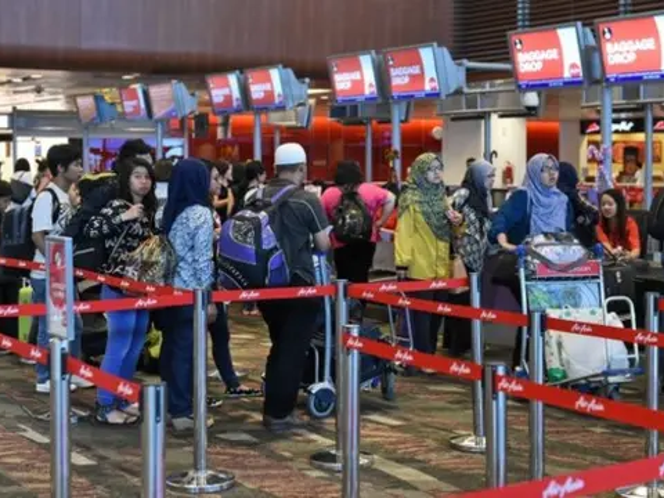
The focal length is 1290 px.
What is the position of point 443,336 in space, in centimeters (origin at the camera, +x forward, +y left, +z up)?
(941, -81, -64)

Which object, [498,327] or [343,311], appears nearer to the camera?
[343,311]

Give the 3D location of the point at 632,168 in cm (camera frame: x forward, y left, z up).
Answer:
(2010, -472, 127)

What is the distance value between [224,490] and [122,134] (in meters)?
22.1

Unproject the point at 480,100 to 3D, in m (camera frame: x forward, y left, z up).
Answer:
(12.93, -1.49, 1.49)

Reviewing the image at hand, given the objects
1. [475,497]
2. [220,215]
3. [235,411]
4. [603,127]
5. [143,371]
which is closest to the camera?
[475,497]

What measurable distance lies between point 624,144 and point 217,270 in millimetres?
18328

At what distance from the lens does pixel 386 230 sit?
10.2 metres

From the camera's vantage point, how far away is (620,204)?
8501mm

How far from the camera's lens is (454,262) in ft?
26.7

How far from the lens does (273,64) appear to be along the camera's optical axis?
57.5 feet

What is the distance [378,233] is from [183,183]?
360 centimetres

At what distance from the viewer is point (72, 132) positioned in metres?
27.4

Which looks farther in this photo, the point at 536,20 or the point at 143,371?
the point at 536,20

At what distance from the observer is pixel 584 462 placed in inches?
227

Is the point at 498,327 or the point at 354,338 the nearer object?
the point at 354,338

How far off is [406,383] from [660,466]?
5.09m

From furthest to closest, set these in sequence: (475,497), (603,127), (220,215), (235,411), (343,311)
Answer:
(220,215)
(603,127)
(235,411)
(343,311)
(475,497)

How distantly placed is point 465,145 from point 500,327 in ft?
36.1

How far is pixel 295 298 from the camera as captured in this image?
6215 mm

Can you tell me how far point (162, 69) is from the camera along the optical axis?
1744cm

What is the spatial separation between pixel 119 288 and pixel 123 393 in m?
2.59

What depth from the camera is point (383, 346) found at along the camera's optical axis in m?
4.71
